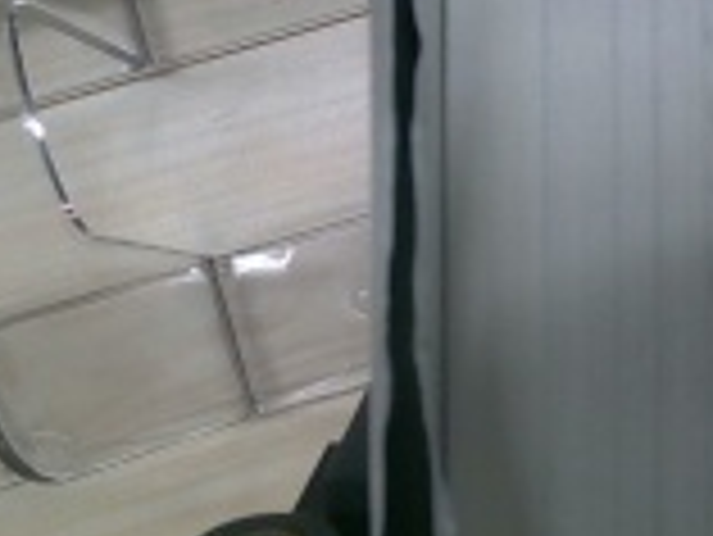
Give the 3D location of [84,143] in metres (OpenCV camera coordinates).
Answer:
(-0.072, -0.034, 0.295)

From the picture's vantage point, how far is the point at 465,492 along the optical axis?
0.063 meters

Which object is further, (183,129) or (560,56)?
(183,129)

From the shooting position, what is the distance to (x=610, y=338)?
6.0 cm

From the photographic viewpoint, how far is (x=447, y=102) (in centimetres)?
6.3

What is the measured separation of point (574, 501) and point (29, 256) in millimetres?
257

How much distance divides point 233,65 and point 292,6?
0.90 inches

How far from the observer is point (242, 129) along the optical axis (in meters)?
0.287

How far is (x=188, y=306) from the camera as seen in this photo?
0.290 meters

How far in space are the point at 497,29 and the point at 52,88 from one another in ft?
0.827

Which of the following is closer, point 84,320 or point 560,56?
point 560,56

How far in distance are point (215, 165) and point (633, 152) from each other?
9.26 inches

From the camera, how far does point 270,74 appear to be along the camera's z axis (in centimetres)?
28.5

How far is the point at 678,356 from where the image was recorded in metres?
0.059

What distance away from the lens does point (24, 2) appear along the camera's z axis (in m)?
0.296

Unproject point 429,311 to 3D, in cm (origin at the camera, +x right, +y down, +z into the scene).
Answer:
(0.5, 0.3, 6.4)

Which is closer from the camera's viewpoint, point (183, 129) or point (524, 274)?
point (524, 274)

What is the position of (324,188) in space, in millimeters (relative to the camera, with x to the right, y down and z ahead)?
(-7, -22, 283)

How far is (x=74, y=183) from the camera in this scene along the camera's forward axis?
0.968 ft

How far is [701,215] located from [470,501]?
0.024m

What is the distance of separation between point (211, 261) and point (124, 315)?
0.028 meters
